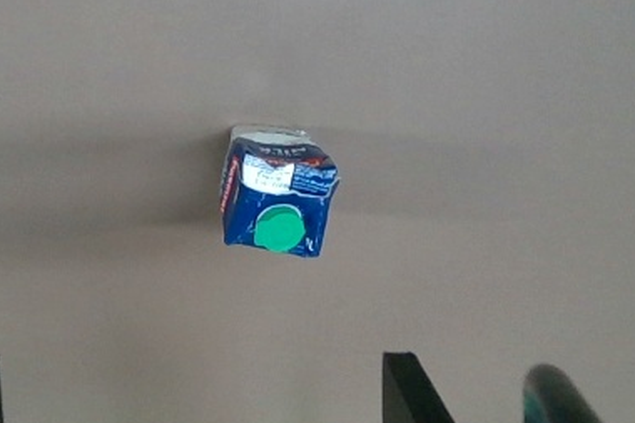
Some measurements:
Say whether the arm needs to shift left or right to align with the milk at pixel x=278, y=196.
Right.
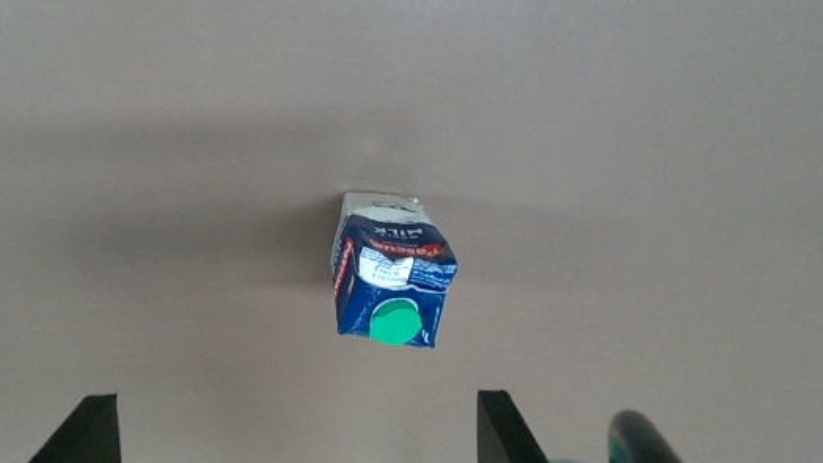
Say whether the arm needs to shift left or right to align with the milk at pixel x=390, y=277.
Right.
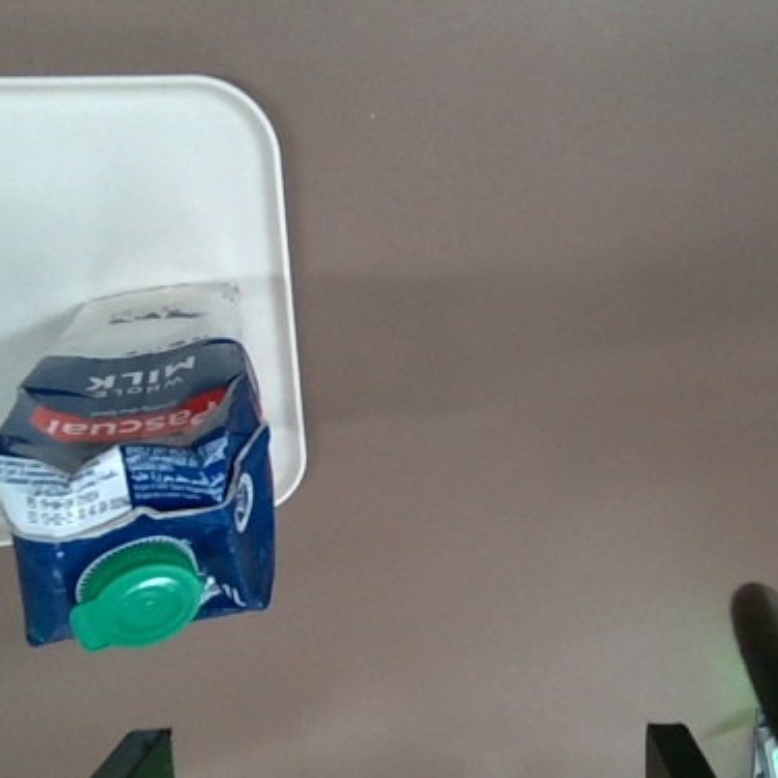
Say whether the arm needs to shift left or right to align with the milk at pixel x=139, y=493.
Left.
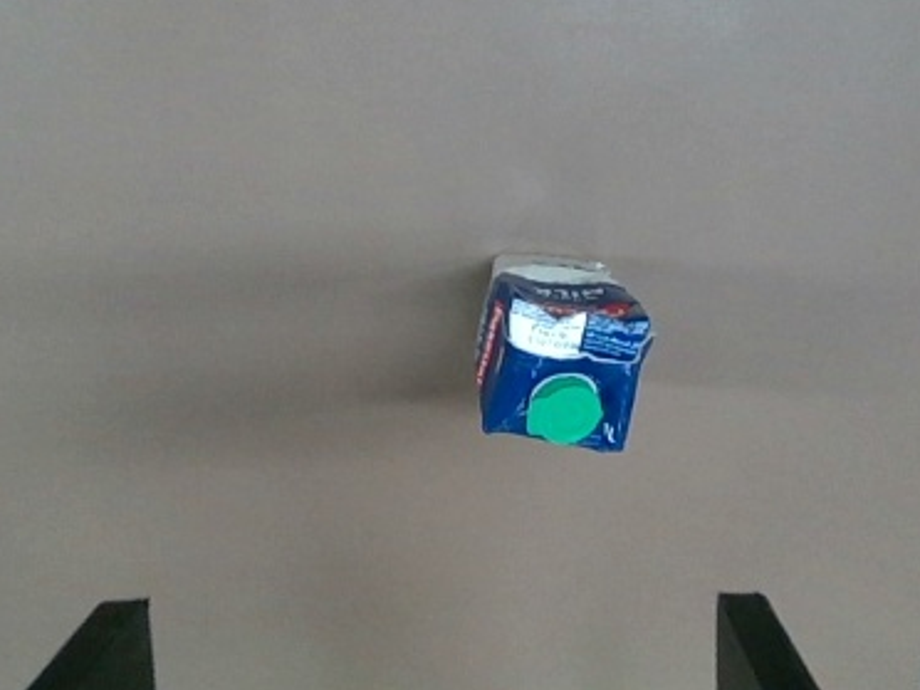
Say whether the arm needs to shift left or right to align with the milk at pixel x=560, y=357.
Right.
